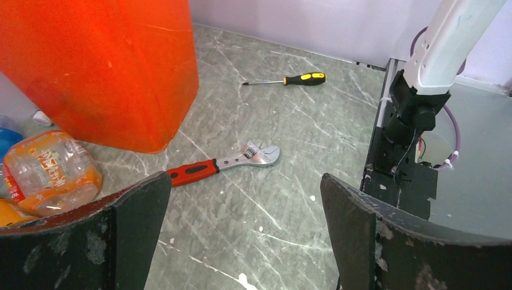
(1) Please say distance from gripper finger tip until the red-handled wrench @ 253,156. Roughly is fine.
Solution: 14 in
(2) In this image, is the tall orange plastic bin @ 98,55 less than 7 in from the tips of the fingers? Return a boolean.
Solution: false
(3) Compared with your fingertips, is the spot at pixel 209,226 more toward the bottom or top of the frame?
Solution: bottom
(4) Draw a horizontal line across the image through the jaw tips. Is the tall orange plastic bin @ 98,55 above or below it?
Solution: above
